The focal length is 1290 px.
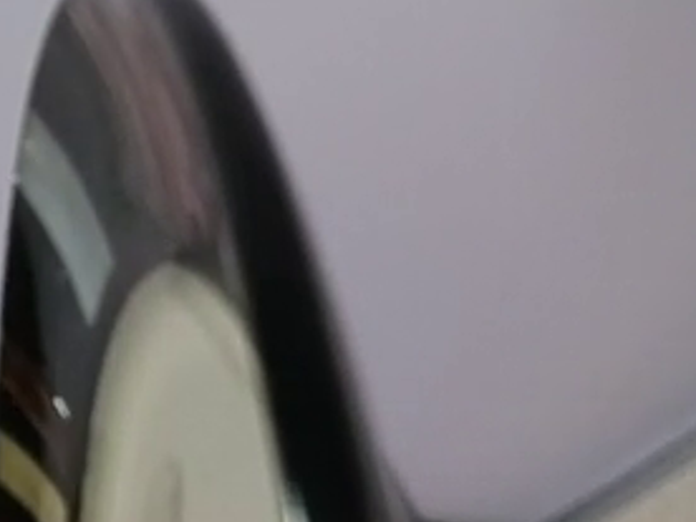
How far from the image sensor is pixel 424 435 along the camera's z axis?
0.815 m

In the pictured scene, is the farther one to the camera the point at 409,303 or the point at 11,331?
the point at 409,303

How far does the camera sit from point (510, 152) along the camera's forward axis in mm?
549

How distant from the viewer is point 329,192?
1.947 feet

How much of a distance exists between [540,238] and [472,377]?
156 mm

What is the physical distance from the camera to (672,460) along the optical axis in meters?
0.753

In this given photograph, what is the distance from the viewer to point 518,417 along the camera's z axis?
2.547 feet

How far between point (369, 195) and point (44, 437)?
1.271ft

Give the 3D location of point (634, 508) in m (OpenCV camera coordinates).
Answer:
(0.177, 0.152, 0.772)

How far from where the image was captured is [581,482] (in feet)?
2.782

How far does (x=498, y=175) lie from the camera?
56.4 cm

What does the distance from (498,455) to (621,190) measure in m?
0.311

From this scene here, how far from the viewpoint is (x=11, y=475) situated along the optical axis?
226 mm

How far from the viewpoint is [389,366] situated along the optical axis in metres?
0.738

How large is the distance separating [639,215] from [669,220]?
0.015 meters

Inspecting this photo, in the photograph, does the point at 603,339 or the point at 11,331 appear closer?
the point at 11,331

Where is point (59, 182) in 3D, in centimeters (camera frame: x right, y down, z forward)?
(-4.1, -1.1, 18.3)

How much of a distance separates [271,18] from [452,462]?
43.4cm

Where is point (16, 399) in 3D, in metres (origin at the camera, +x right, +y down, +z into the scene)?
(-0.058, 0.024, 0.220)
